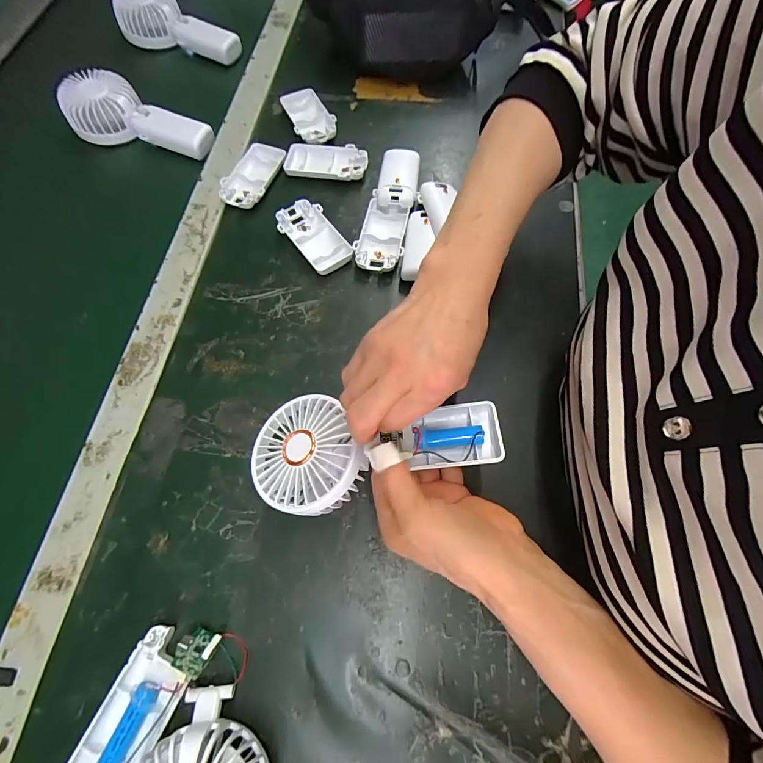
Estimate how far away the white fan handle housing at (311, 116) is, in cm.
47.9
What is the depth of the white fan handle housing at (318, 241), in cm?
40.3
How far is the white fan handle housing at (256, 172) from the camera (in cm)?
43.7
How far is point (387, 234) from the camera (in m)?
0.387
